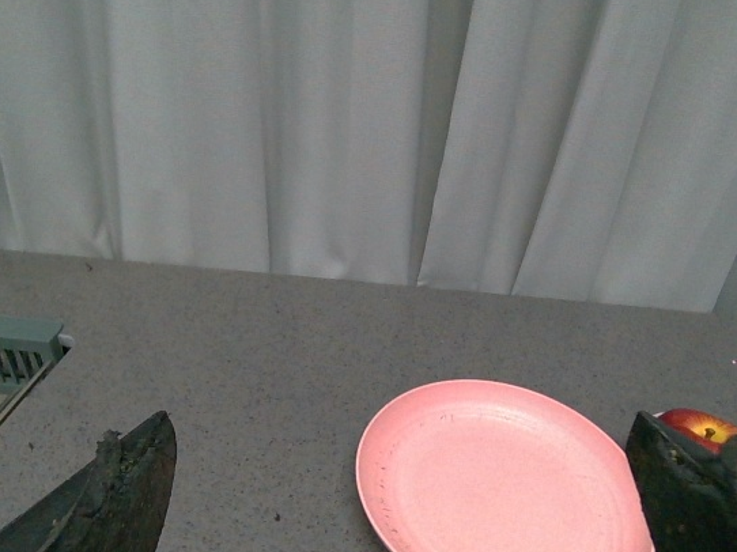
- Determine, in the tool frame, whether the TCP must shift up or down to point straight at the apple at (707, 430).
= down
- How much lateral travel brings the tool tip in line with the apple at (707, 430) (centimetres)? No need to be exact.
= right: 27
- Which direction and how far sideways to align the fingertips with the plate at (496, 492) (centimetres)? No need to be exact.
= right: 11
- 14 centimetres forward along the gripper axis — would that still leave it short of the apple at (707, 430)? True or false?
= true
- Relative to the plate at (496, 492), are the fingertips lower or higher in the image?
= higher
